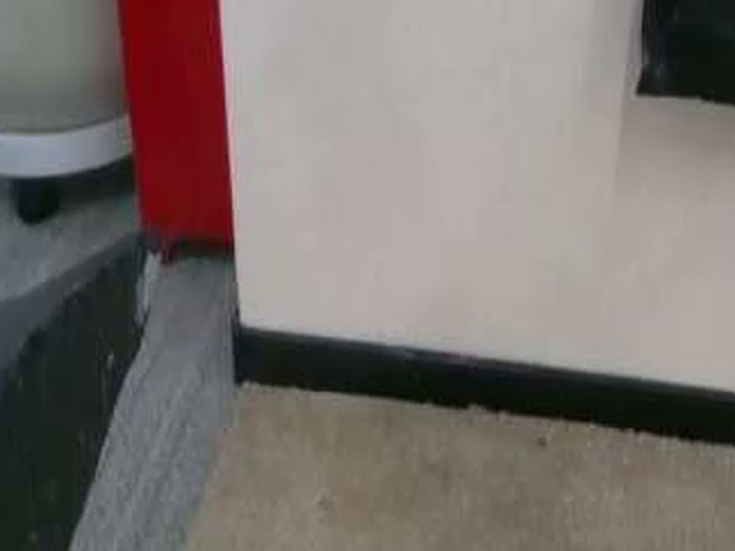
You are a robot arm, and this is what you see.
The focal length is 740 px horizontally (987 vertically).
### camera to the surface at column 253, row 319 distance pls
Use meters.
0.809 m

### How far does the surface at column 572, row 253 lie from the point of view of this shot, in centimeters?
71.4 cm

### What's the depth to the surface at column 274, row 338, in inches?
31.8 in

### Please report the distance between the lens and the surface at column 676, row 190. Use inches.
26.3 in

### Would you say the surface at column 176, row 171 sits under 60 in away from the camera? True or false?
true

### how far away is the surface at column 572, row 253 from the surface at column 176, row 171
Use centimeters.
47.8 cm

